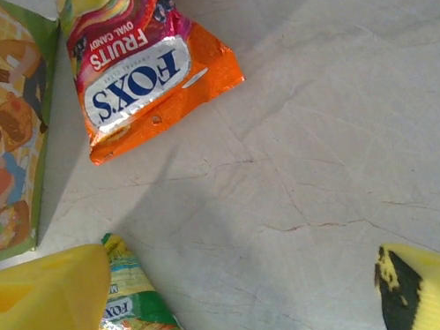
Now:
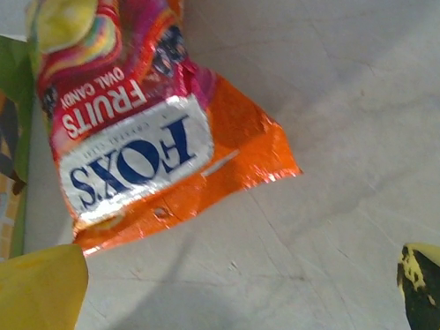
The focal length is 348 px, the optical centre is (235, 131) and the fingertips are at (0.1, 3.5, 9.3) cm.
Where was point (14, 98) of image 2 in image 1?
[46, 58]
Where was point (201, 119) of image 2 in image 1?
[183, 48]
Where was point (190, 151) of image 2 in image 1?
[176, 68]
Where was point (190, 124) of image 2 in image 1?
[176, 53]
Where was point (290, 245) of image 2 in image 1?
[243, 140]
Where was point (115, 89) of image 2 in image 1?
[127, 36]
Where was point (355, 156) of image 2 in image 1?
[280, 75]
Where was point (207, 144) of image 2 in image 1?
[187, 61]
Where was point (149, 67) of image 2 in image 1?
[151, 18]
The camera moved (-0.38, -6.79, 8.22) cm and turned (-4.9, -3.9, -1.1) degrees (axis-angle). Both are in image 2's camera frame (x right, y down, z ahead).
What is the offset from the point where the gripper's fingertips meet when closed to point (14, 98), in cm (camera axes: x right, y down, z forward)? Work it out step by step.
In image 1: (46, 58)
Lens distortion: small
With the camera's turn undone = (46, 58) rotated by (4.9, 3.9, 1.1) degrees = (74, 26)
Shift in y = 26 − 98 = -72 px
Pixels from centre = 26 − 131 = -105 px
Depth = (focal length × move down − pixels from centre × move ahead) / shift = (348 × (-6.79) − (-105) × 8.22) / (-72) = (-2362.92 − (-863.1)) / (-72) = -1499.82 / (-72) = 20.8 cm
Right of the camera ≈ -13.4 cm
Down from the camera ≈ -2.0 cm
Offset = (right, down, depth) − fingertips = (-13.4, -2.0, 20.8) − (0.1, 3.5, 9.3) = (-13.5, -5.5, 11.5) cm
Between the fingers? no
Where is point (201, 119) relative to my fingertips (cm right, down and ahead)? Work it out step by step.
In image 1: (183, 48)
Lens distortion: small
With the camera's turn undone = (183, 48) rotated by (4.9, 3.9, 1.1) degrees = (208, 16)
Shift in y = 16 − 119 = -103 px
Pixels from centre = 16 − 131 = -115 px
Depth = (focal length × move down − pixels from centre × move ahead) / shift = (348 × (-6.79) − (-115) × 8.22) / (-103) = (-2362.92 − (-945.3)) / (-103) = -1417.62 / (-103) = 13.8 cm
Right of the camera = (x − centre x) × depth / focal length = (201 − 235) × 13.8 / 348 = -1.3 cm
Down from the camera = (y − centre y) × depth / focal length = (119 − 131) × 13.8 / 348 = -0.5 cm
Offset = (right, down, depth) − fingertips = (-1.3, -0.5, 13.8) − (0.1, 3.5, 9.3) = (-1.4, -4.0, 4.5) cm
Between the fingers? no
